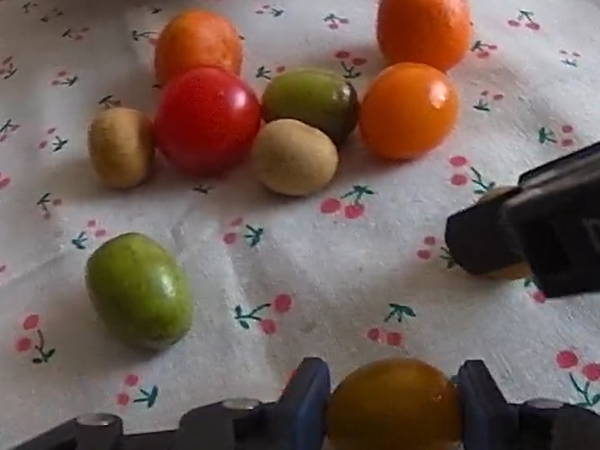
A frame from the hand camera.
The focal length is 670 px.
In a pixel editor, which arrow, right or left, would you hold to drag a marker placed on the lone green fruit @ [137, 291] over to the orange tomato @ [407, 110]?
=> right
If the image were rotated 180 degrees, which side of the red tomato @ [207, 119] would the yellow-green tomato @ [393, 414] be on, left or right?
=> left
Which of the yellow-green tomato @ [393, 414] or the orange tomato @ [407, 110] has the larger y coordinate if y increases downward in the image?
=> the yellow-green tomato
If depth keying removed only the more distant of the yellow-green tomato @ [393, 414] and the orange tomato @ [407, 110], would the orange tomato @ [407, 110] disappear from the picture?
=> yes
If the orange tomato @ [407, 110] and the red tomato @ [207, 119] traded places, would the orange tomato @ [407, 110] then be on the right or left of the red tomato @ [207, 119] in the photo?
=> left
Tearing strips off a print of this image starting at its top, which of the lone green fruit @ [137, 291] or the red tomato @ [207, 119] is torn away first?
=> the red tomato
